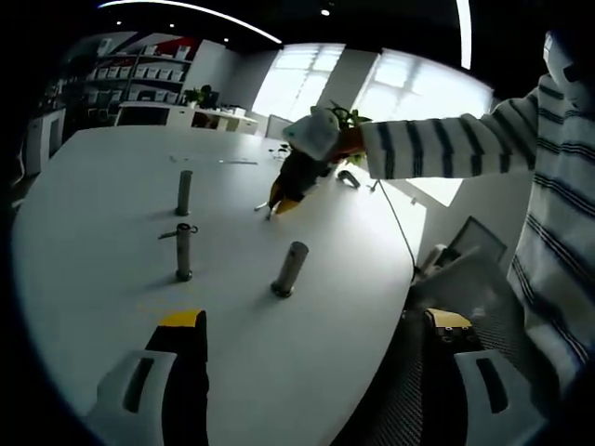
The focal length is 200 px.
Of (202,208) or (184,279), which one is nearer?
(184,279)

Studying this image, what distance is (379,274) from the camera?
0.335 meters

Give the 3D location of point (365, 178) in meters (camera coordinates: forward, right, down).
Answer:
(1.415, 0.408, -0.368)

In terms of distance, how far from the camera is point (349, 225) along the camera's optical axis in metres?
0.477

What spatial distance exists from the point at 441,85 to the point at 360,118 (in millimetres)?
2159

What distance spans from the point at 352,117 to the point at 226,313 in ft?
3.120

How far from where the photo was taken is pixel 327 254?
0.327 meters

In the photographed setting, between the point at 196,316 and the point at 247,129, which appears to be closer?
the point at 196,316

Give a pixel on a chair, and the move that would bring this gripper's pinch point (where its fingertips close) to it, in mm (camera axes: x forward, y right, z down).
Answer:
(465, 261), offset (154, 269, 1)

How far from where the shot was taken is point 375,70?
2.100 metres

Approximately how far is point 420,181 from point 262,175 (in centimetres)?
221.7

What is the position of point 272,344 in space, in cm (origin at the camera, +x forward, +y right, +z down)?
(15.7, -3.6, 10.7)

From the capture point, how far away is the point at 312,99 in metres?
2.894

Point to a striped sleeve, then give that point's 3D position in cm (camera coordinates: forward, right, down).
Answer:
(418, 150), at (26.7, 17.3, -12.5)

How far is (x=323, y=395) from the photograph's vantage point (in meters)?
0.126

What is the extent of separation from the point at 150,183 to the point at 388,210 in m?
0.835

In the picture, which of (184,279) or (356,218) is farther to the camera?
(356,218)

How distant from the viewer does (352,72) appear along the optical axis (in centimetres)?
226.6

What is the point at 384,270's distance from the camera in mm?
354
